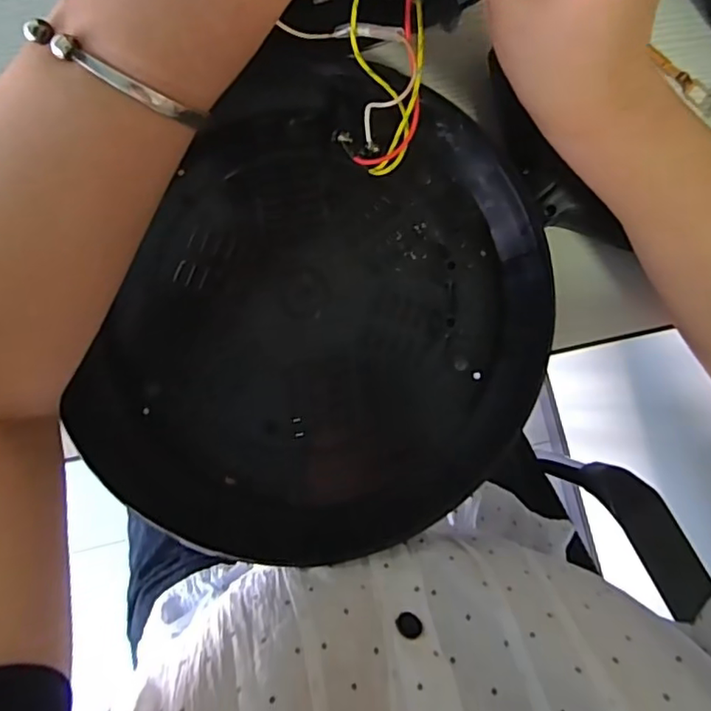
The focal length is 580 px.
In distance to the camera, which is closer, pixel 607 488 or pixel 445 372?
pixel 445 372

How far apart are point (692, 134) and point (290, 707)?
0.884 feet

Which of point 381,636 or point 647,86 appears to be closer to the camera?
point 647,86

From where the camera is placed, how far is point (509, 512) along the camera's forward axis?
501 mm

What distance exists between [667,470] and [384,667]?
0.544 m

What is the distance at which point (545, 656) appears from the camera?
9.40 inches

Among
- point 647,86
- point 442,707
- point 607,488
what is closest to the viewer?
point 647,86

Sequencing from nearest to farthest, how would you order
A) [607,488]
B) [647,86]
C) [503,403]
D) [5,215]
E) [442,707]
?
[5,215] → [647,86] → [442,707] → [503,403] → [607,488]

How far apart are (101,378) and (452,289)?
0.642 ft

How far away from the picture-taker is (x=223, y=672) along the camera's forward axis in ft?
0.805

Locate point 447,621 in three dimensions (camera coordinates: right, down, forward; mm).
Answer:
(40, 111, 268)

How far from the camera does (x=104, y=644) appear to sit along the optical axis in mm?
585

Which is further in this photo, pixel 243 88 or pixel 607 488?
pixel 607 488

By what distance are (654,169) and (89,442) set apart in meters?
0.284

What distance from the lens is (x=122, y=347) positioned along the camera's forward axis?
31.8 centimetres

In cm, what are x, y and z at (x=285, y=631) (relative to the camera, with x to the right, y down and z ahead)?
(-2.7, 10.7, 25.0)

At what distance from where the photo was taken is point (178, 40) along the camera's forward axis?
170 mm

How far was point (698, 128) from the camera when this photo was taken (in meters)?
0.230

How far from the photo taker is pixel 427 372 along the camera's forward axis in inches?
12.54

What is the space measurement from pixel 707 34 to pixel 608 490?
33.9 cm

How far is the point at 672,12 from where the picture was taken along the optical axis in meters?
0.340

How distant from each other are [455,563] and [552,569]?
50 mm

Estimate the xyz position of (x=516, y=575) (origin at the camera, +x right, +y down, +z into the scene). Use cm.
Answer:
(7.4, 9.7, 28.0)
